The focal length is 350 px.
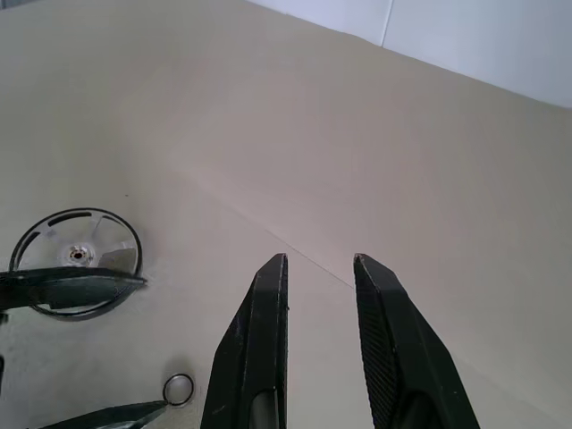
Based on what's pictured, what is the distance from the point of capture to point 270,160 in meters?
0.37

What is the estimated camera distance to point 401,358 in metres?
0.07

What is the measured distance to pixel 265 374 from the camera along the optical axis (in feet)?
0.20

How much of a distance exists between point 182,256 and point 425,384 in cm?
24.4

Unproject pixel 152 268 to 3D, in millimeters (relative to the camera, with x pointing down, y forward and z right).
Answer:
(43, 273, -98)

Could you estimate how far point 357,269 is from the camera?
0.10 metres

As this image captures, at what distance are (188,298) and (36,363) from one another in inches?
3.99

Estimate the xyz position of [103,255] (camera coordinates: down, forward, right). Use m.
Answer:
(0.033, 0.273, -0.136)

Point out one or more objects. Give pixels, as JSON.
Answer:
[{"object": "spoked rotor", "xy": [75, 261]}]

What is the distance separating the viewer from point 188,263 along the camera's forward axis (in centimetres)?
27.9

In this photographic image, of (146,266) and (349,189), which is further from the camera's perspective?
(349,189)

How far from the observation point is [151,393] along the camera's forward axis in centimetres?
21.8

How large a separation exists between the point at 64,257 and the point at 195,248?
0.317ft

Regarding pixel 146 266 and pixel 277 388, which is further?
pixel 146 266

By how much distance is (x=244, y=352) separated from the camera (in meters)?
0.07

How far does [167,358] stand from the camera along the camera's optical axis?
0.759 ft

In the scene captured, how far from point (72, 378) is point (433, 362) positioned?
0.773 ft

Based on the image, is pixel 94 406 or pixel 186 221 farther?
pixel 186 221
